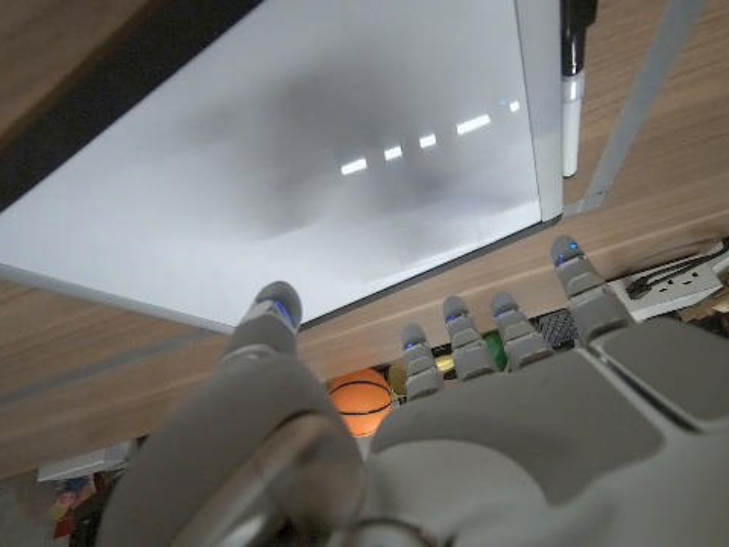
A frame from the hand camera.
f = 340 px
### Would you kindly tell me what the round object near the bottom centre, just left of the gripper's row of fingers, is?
It is an orange ball with black lines, like a basketball.

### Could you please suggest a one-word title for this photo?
Whiteboard

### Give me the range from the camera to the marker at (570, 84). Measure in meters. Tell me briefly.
Maybe 0.146 m.

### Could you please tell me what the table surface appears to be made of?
Wood or wood-look laminate

